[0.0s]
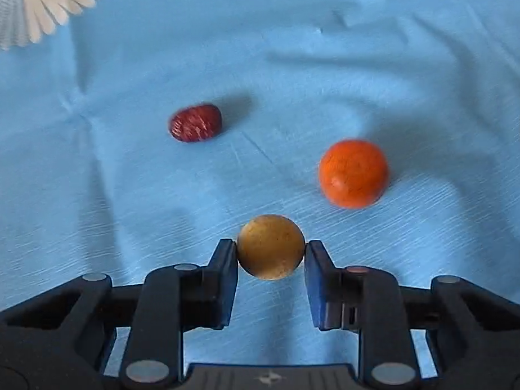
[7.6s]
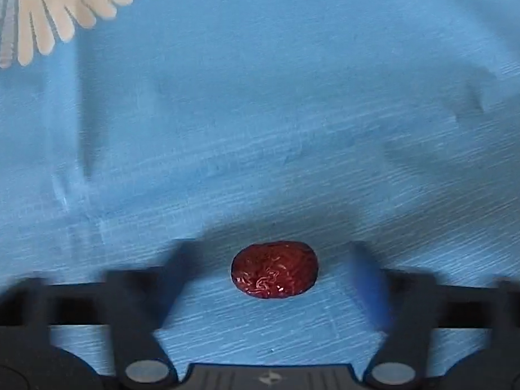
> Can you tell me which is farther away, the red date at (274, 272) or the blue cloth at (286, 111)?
the blue cloth
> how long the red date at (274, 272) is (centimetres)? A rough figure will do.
3 centimeters
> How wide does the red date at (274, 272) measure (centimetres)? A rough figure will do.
2 centimeters
